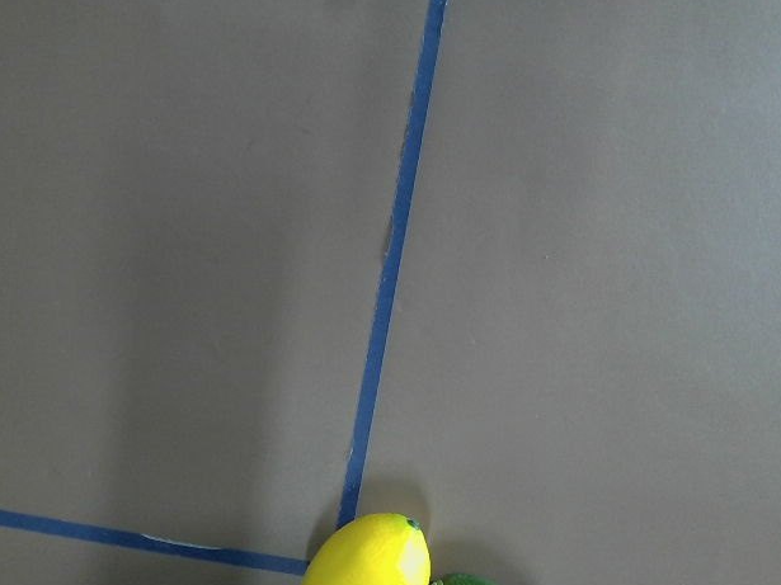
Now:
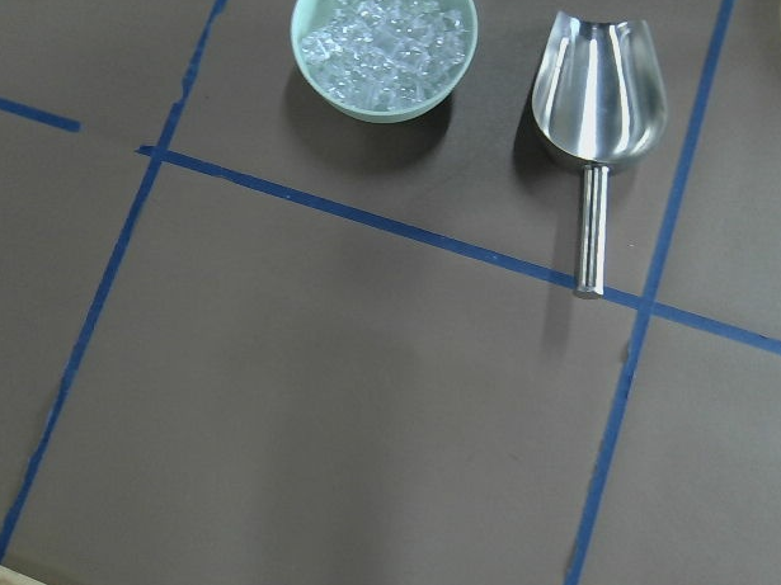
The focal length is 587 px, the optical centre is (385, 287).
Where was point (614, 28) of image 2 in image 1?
out of view
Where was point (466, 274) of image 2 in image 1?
out of view
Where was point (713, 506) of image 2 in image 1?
[553, 154]
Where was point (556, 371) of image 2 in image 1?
[347, 11]
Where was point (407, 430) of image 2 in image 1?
[167, 116]
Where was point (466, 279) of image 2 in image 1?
out of view
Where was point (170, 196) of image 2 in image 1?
out of view
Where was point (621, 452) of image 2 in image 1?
[438, 104]
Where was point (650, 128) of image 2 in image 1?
out of view
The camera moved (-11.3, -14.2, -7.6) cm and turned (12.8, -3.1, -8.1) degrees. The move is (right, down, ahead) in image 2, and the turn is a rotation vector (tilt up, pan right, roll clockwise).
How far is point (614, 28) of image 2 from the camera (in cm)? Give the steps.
Same point in image 1: out of view, so can't triangulate
Estimated depth ≈ 44.5 cm
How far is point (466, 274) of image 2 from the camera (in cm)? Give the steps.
Same point in image 1: out of view, so can't triangulate
Estimated depth ≈ 45.0 cm
